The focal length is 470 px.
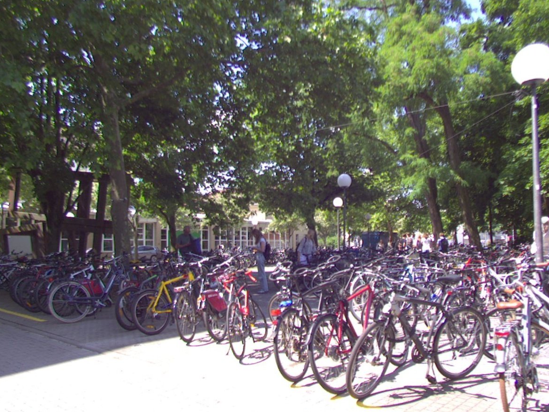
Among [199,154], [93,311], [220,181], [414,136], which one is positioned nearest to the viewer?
[93,311]

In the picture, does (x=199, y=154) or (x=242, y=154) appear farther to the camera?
(x=199, y=154)

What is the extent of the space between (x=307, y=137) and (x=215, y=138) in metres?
5.99

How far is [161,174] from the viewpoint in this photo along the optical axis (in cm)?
1975

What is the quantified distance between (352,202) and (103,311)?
106ft

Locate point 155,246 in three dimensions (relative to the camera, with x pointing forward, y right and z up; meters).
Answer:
(51.17, -12.85, -4.36)

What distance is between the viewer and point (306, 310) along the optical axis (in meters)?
9.41

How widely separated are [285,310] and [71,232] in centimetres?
1358

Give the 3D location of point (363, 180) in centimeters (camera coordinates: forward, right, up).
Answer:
(4033, 778, 215)

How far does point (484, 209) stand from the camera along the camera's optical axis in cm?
2932

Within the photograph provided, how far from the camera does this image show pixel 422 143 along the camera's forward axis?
98.7 ft

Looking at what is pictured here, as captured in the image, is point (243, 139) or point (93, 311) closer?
point (93, 311)

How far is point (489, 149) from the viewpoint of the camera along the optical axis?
1115 inches

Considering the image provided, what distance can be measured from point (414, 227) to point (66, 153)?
142ft

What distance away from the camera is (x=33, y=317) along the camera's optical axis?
9.32 metres

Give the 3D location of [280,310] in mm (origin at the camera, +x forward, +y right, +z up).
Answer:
(9683, 135, -2127)

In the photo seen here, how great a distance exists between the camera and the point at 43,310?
9.65 meters

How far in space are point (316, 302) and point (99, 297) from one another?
4.77m

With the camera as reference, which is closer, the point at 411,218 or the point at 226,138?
the point at 226,138

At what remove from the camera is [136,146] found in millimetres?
21692

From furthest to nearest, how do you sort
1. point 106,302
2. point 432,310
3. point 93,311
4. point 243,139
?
point 243,139 > point 106,302 > point 93,311 > point 432,310

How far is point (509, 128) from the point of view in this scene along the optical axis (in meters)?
23.6

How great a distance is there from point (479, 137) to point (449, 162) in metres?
2.91
